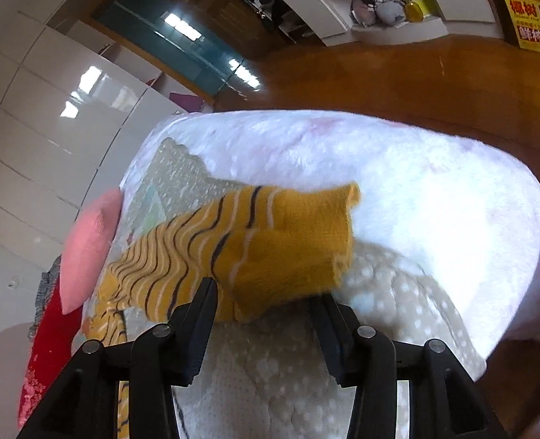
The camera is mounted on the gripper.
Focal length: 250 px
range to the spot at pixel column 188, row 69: 2.54 m
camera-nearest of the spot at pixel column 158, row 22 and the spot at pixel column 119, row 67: the spot at pixel column 119, row 67
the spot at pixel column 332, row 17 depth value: 1.03 m
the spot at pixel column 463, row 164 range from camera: 0.11 m
